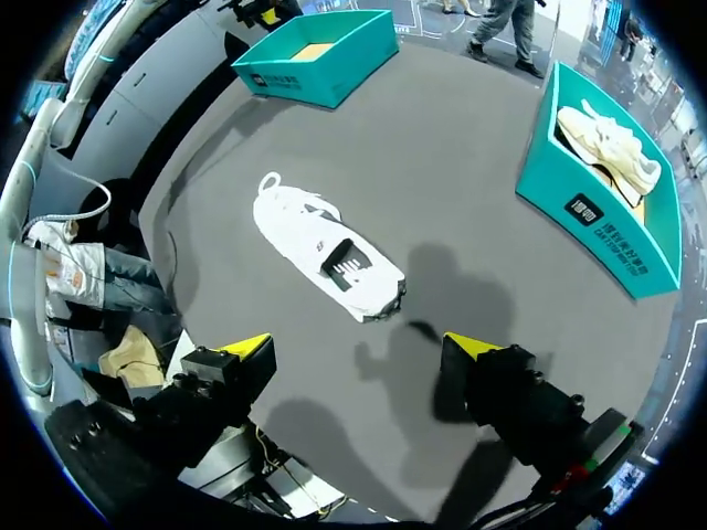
the spot at pixel column 179, row 203 depth value = 0.54 m.
the spot at pixel column 274, row 396 depth from viewpoint = 0.34 m.
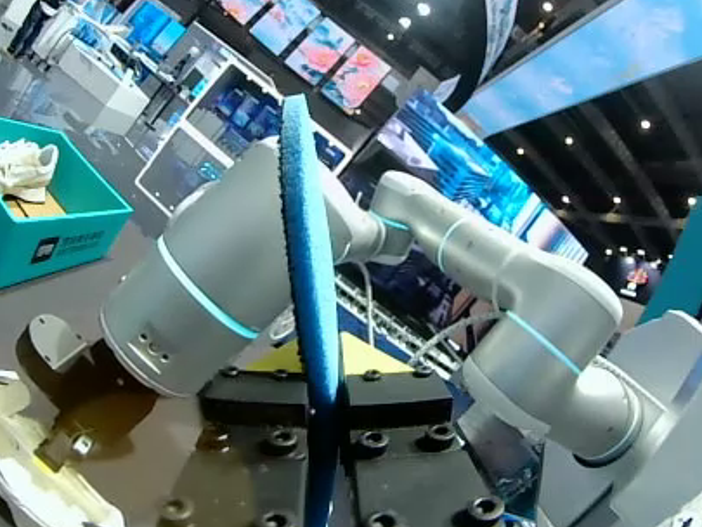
the spot at pixel column 97, row 181 depth value = 0.66 m.
the spot at pixel column 513, row 59 depth from viewpoint = 4.43 m.
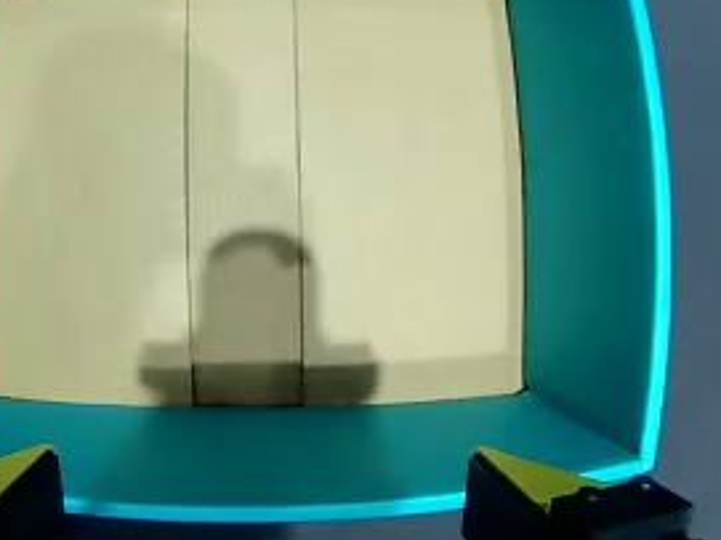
the spot at pixel column 413, row 293 depth value = 0.34 m.
the spot at pixel column 645, row 131 depth from viewpoint = 0.22 m.
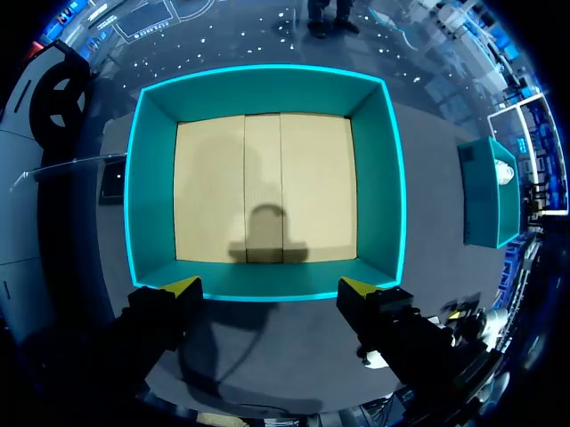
the spot at pixel column 148, row 198 depth value = 0.24 m.
the spot at pixel column 142, row 216 depth from viewpoint = 0.23 m.
